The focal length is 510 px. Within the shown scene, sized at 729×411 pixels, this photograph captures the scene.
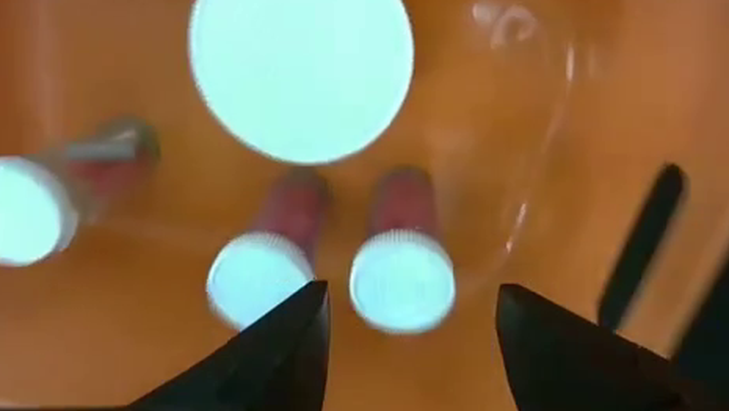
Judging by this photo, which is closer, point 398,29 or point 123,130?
point 398,29

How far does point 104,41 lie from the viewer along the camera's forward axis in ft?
0.567

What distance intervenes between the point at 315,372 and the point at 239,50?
0.069 meters

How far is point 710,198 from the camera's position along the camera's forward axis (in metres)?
0.110

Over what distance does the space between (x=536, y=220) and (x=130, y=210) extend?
6.03 inches

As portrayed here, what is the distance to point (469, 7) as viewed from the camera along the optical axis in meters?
0.161

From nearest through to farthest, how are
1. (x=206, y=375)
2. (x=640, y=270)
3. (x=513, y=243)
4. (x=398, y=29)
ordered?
(x=206, y=375) < (x=398, y=29) < (x=640, y=270) < (x=513, y=243)

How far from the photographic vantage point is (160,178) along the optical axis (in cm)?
19.2

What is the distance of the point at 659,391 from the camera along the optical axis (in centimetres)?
6.1

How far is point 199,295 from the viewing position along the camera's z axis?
0.183 m

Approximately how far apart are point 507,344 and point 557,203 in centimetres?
9.1

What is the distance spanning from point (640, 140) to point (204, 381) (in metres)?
0.128

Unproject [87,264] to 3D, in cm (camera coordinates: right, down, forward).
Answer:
(-10.1, 2.1, 18.3)

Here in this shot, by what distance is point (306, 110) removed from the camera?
0.114 m

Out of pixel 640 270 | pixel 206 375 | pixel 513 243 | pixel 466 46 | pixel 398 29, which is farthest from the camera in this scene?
pixel 513 243

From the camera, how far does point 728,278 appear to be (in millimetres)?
195

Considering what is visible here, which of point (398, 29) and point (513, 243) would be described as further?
point (513, 243)

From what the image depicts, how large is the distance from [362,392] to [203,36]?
118mm

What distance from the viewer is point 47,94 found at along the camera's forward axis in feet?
0.572

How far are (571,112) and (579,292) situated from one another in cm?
6.1

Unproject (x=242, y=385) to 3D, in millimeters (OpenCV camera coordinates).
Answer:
(-15, 22, 63)

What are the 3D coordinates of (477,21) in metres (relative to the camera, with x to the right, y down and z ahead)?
(0.036, -0.059, 0.163)
